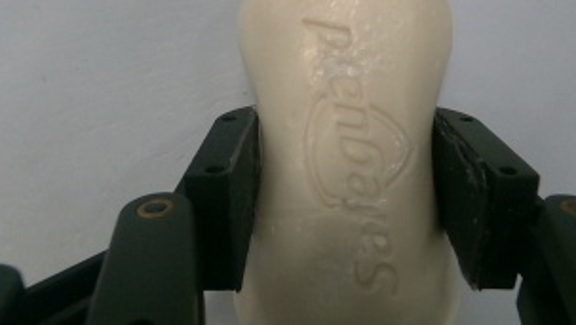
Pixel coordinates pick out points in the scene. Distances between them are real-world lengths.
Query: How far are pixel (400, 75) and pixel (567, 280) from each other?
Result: 5.0 centimeters
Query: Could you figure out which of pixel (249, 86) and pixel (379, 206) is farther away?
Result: pixel (249, 86)
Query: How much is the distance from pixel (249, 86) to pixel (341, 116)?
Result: 3.1 centimeters
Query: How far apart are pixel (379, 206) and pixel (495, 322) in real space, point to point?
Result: 5.8 centimeters
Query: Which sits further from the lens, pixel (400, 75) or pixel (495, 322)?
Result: pixel (495, 322)
